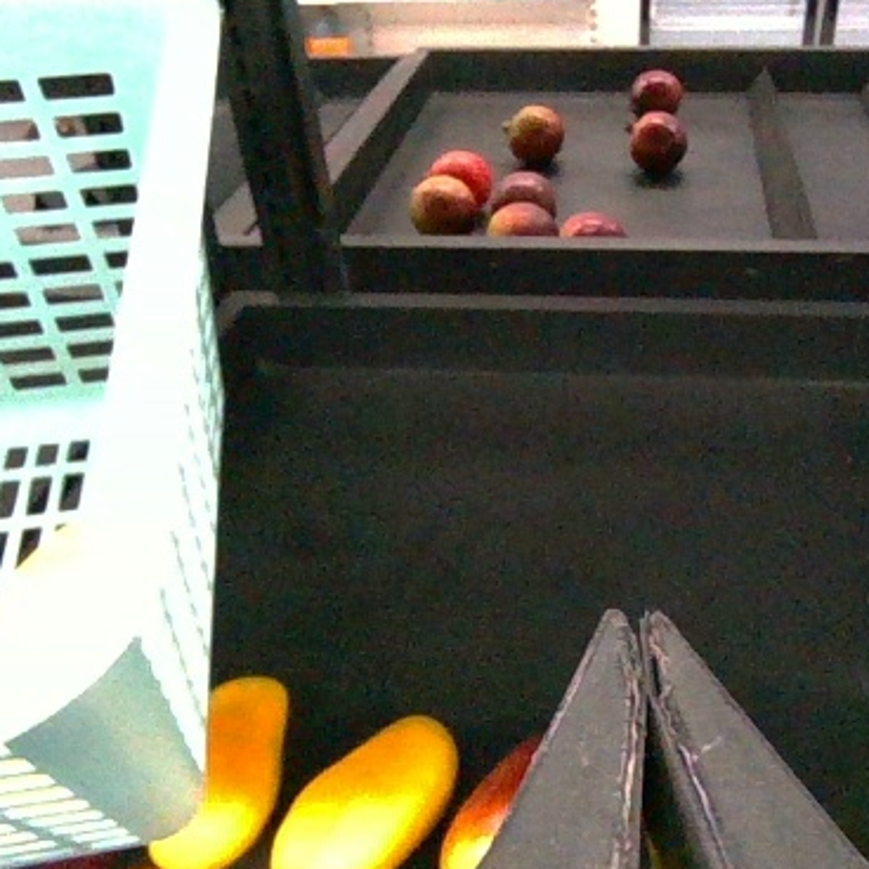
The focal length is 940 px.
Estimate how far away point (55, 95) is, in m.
0.357
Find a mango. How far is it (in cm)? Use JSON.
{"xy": [371, 808], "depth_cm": 48.4}
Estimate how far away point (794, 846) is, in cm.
6.7
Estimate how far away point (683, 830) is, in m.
0.077
